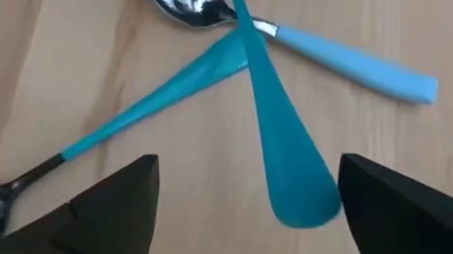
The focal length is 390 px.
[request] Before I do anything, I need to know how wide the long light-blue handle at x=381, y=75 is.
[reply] 1.5 centimeters
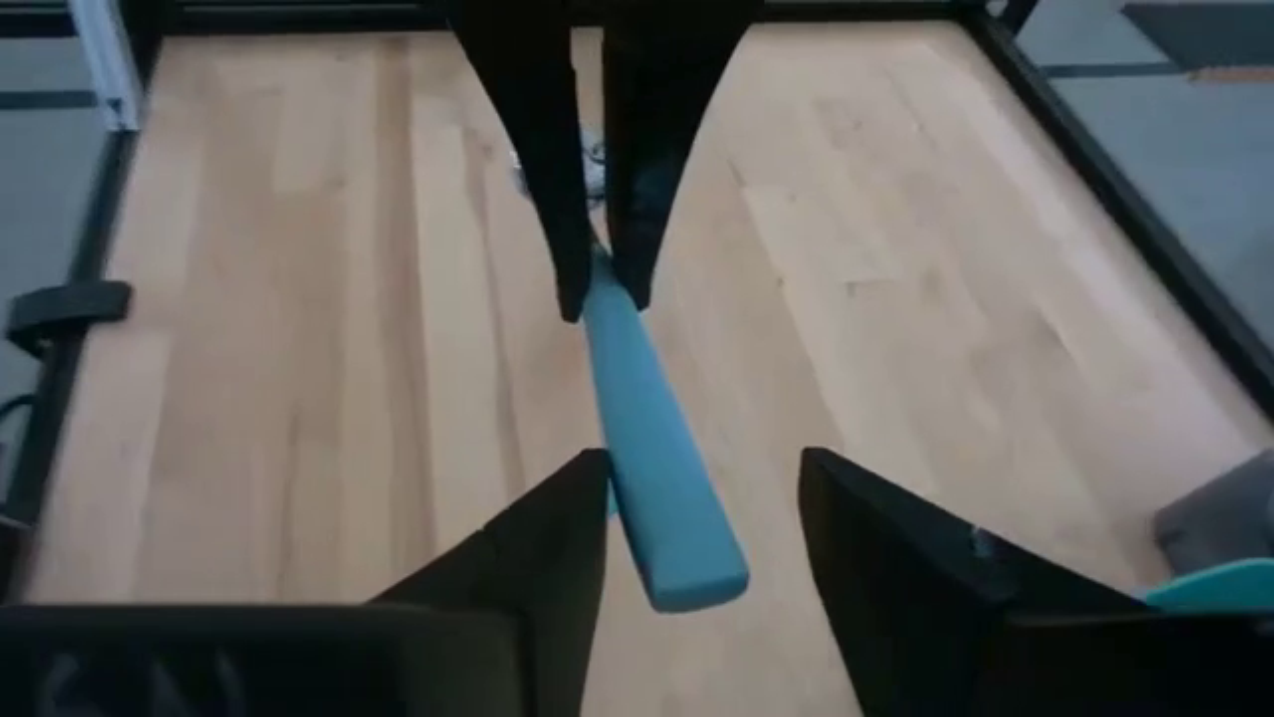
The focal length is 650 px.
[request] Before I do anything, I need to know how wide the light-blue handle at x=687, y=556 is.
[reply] 1.4 centimeters
